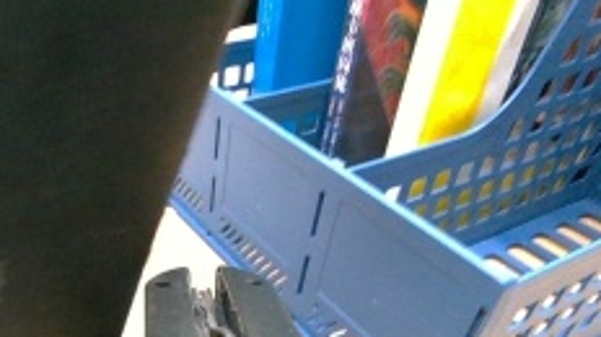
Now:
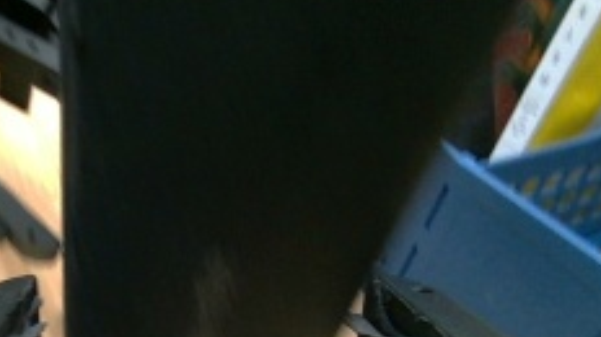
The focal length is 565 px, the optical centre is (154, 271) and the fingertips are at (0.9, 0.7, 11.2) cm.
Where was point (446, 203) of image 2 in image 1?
[325, 209]
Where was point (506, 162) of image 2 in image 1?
[380, 163]
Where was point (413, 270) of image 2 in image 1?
[309, 278]
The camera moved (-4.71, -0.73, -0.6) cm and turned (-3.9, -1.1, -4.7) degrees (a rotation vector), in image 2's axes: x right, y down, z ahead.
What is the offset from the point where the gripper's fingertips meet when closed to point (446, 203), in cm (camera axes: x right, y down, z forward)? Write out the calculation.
Match in image 1: (325, 209)
Lens distortion: small
Without the rotation = (325, 209) rotated by (3.9, 1.1, 4.7) degrees = (345, 184)
Disparity in x = 345 - 446 = -101 px
Pixels from centre = 345 - 154 = 191 px
Depth = (focal length · move right - pixels from centre · move ahead) / disparity = (565 · (-4.71) - 191 · (-0.6)) / (-101) = (-2661.15 - (-114.6)) / (-101) = -2546.55 / (-101) = 25.2 cm
Right of the camera ≈ 13.2 cm
Down from the camera ≈ -3.1 cm
From the fingertips = (right, down, depth) - fingertips = (13.2, -3.1, 25.2) - (0.9, 0.7, 11.2) = (12.3, -3.8, 14.0) cm
Between the fingers? no
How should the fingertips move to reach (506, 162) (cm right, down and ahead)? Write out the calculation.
Match in image 1: (380, 163)
Lens distortion: small
Without the rotation = (380, 163) rotated by (3.9, 1.1, 4.7) degrees = (406, 141)
Disparity in x = 406 - 506 = -100 px
Pixels from centre = 406 - 154 = 252 px
Depth = (focal length · move right - pixels from centre · move ahead) / disparity = (565 · (-4.71) - 252 · (-0.6)) / (-100) = (-2661.15 - (-151.2)) / (-100) = -2509.95 / (-100) = 25.1 cm
Right of the camera ≈ 15.8 cm
Down from the camera ≈ -4.9 cm
From the fingertips = (right, down, depth) - fingertips = (15.8, -4.9, 25.1) - (0.9, 0.7, 11.2) = (14.9, -5.6, 13.9) cm
Between the fingers? no
